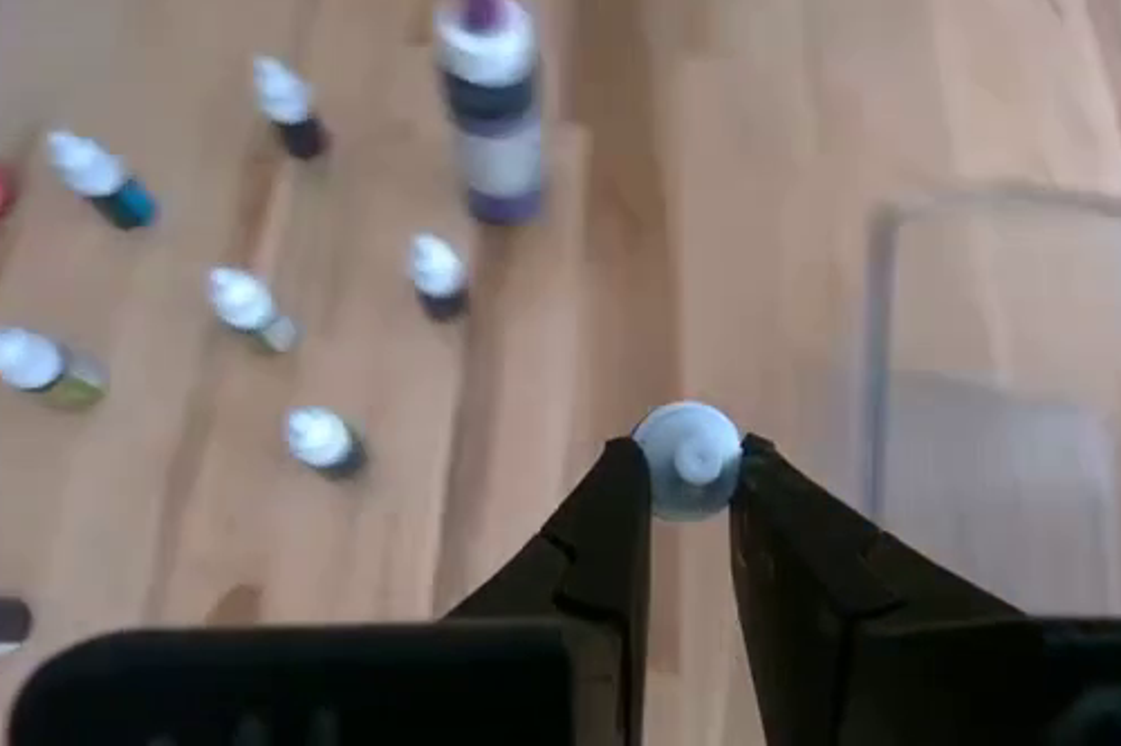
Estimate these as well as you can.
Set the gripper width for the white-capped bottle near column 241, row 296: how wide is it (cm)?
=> 1.9 cm
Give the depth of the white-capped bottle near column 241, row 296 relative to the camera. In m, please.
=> 0.245 m
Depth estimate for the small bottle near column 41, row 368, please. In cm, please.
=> 24.0 cm
